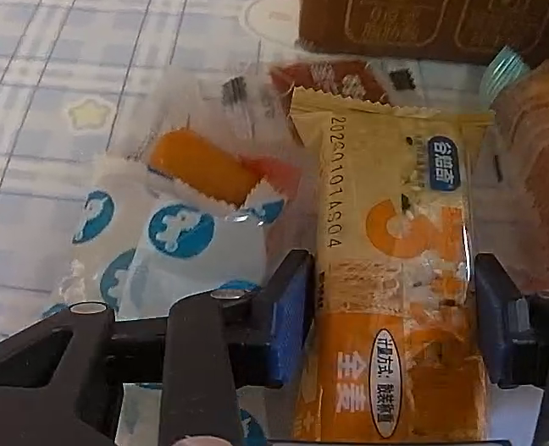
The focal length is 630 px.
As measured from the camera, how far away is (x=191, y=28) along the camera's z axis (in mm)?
252

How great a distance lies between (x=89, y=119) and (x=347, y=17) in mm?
103

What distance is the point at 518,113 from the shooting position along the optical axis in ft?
0.64

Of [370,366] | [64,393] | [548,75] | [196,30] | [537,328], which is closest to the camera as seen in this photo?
[64,393]

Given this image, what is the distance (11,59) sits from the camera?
23.4cm

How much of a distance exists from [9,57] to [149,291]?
0.14 metres

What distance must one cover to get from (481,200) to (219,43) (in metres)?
0.12

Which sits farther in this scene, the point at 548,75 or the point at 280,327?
the point at 548,75

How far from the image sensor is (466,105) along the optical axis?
0.781 ft

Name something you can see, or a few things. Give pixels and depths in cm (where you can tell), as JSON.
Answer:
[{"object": "small white-and-blue printed packet", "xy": [163, 229], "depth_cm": 15.4}, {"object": "clear wrapper", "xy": [196, 170]}]

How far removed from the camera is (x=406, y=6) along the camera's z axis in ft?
0.73

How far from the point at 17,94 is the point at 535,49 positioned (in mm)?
209

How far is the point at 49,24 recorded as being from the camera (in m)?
0.25

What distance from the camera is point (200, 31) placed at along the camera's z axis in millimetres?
252

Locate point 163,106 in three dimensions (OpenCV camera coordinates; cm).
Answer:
(-4.1, -4.1, 22.6)

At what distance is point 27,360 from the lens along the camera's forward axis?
0.09m

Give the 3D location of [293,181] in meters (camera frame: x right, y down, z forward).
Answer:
(0.006, -0.013, 0.204)

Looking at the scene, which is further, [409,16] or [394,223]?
[409,16]
